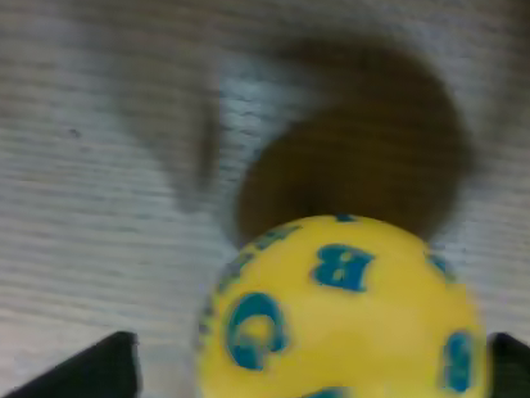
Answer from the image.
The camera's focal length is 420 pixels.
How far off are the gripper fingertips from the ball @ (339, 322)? 2.8 cm
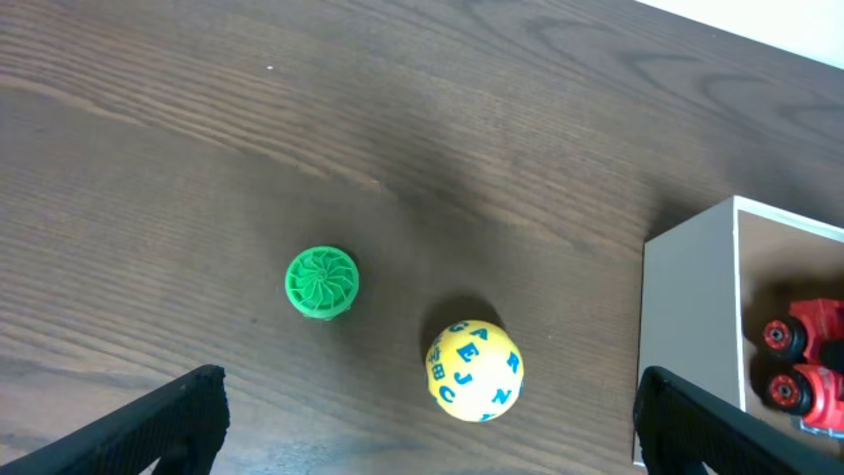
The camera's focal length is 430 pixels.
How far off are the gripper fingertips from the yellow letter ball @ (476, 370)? 17.7 cm
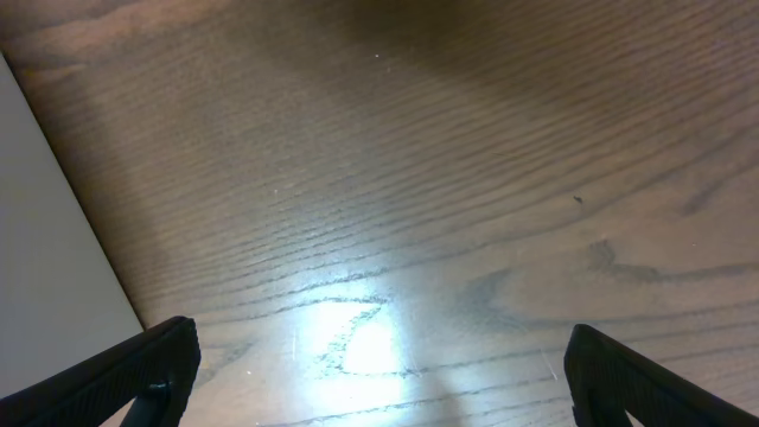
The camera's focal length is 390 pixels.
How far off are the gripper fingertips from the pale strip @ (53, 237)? 20.1 cm
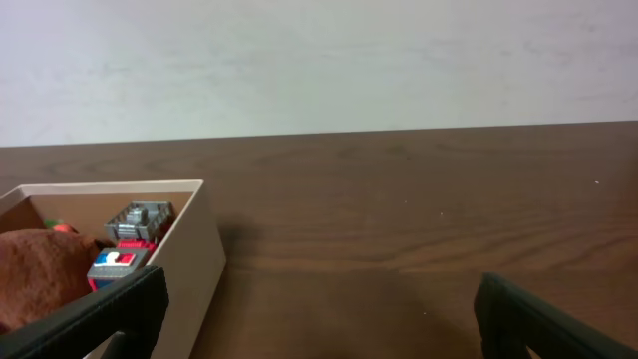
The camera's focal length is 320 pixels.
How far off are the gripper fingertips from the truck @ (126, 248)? 22.6 cm
